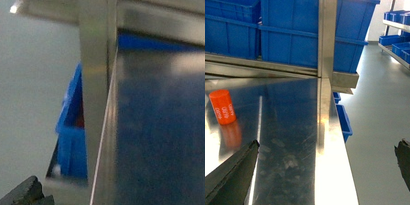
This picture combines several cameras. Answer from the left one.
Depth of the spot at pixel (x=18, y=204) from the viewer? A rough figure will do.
approx. 9 cm
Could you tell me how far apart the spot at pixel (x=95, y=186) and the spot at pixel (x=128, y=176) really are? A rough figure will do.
approx. 4 cm
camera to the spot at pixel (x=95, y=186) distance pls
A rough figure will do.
approx. 39 cm
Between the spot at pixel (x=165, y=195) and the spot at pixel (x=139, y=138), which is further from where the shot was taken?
the spot at pixel (x=139, y=138)
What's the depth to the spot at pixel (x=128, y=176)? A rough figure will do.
approx. 40 cm
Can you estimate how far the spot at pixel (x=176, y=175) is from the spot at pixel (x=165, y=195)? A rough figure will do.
approx. 3 cm
